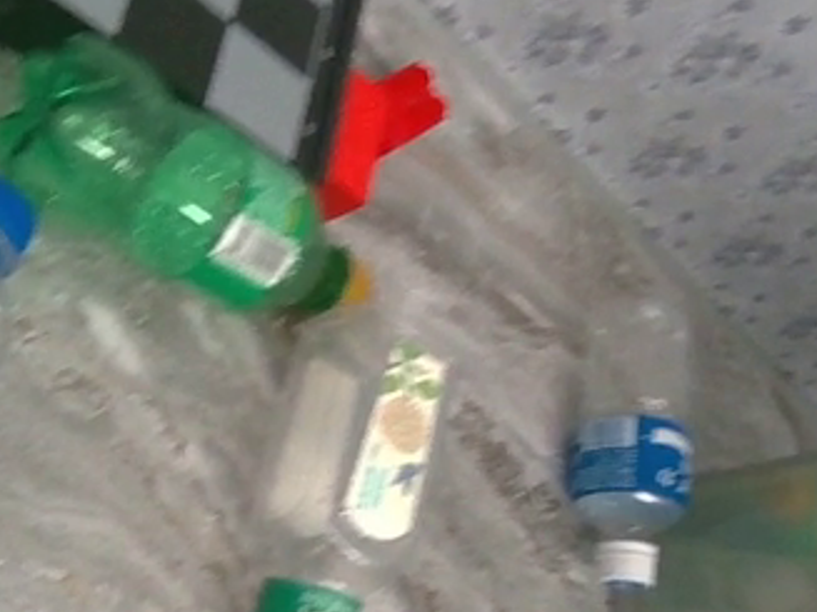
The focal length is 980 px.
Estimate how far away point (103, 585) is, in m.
0.348
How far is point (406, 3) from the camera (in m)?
0.528
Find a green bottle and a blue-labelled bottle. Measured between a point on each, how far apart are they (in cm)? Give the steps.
Green bottle: at (113, 156), depth ≈ 31.2 cm
Blue-labelled bottle: at (630, 455), depth ≈ 52.6 cm
Offset across the image ≈ 23.3 cm
Depth offset = 52.6 - 31.2 = 21.4 cm
Distance = √(offset across the image² + depth offset²) = √(23.3² + 21.4²) = 31.6 cm
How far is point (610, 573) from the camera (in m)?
0.529
